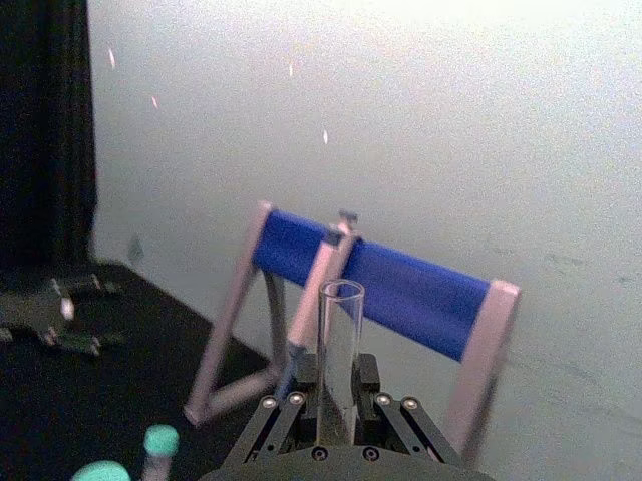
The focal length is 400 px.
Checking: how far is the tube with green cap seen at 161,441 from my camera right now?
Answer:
287 millimetres
